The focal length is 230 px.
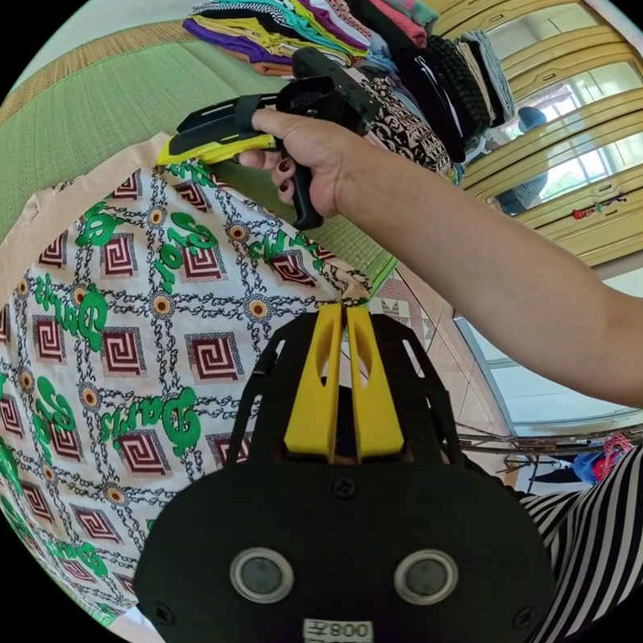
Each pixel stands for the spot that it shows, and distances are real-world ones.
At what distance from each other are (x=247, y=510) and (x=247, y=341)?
0.557 ft

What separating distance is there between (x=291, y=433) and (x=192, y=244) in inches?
7.95

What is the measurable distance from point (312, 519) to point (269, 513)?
1.0cm

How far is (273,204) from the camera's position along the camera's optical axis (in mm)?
259

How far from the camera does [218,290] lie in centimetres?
20.3

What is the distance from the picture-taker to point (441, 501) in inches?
1.63

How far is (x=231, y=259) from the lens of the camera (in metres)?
0.210

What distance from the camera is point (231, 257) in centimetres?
21.0

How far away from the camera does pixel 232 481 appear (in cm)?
5.0

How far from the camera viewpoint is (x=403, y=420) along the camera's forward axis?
67 mm

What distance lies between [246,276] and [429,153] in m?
0.664

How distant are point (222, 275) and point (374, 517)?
0.215 meters

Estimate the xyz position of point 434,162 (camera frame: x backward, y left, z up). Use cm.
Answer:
(-52.8, -32.8, 47.4)

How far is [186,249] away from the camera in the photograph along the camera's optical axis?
7.54 inches

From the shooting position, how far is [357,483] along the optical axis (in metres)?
0.049

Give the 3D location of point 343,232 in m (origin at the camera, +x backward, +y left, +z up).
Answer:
(-0.319, -0.031, 0.129)

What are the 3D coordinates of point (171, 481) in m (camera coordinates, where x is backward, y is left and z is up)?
(-0.141, 0.127, -0.132)
